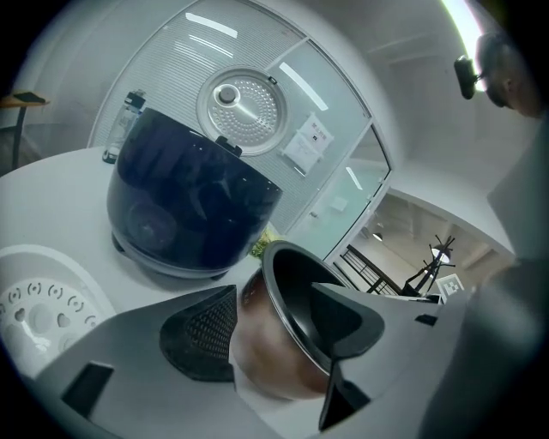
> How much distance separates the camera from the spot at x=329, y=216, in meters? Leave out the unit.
2.045
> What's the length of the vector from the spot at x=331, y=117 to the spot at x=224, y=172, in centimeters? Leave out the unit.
143.7
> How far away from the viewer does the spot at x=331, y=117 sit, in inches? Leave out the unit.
39.0
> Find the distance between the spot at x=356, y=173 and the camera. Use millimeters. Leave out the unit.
1875
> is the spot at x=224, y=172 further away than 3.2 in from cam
yes
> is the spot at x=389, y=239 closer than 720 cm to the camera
yes
